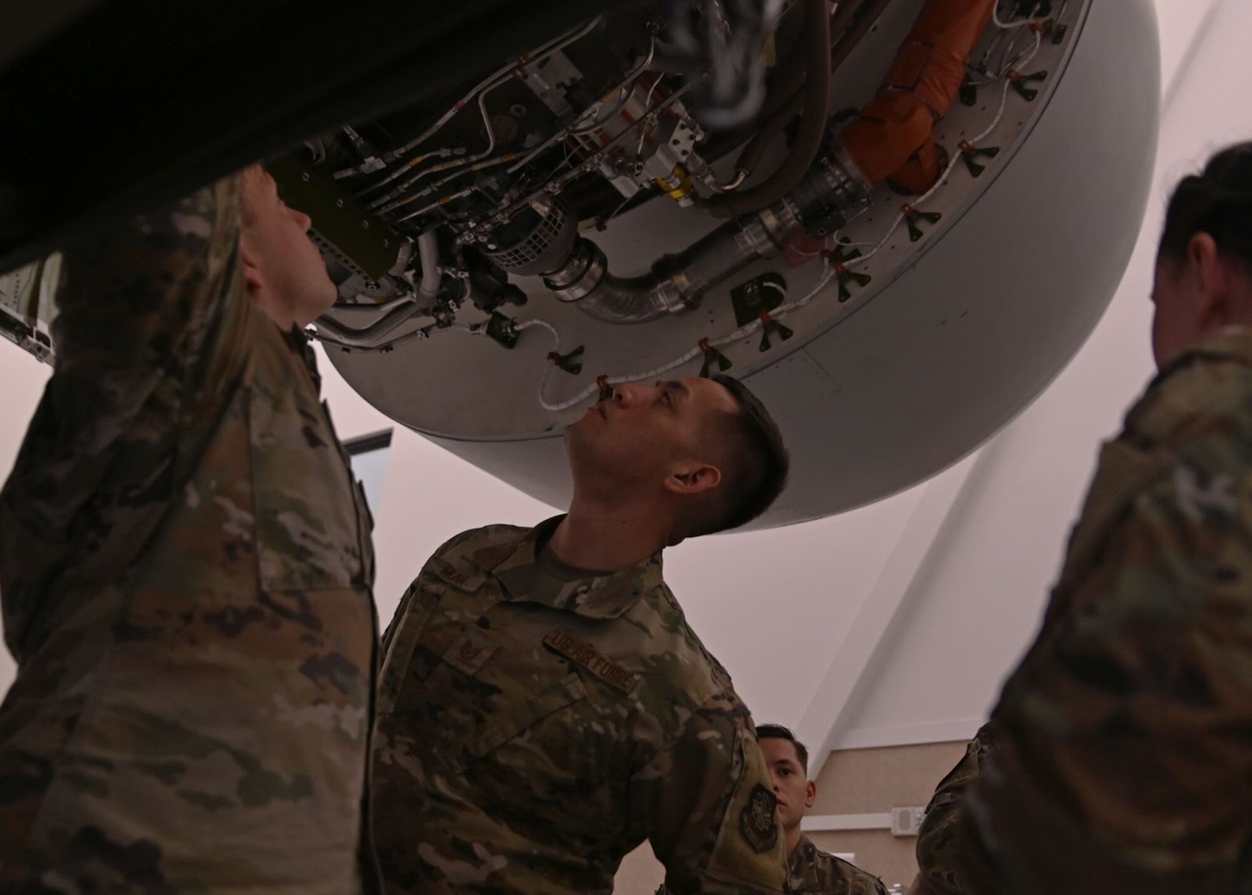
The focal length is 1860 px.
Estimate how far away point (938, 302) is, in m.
2.53
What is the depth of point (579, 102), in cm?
239.5
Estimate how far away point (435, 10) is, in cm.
155.4
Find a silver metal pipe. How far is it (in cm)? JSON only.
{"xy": [670, 270], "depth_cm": 267.8}
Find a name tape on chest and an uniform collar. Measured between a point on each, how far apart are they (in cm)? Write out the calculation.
Name tape on chest: pixel (591, 659), depth ≈ 224.7 cm
Uniform collar: pixel (571, 592), depth ≈ 231.6 cm
Gap in the image plane ≈ 8.1 cm
Depth gap = 231.6 − 224.7 = 6.9 cm
Total distance = √(gap in the image plane² + depth gap²) = √(8.1² + 6.9²) = 10.6 cm
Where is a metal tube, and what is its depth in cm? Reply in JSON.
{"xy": [374, 327], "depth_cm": 274.7}
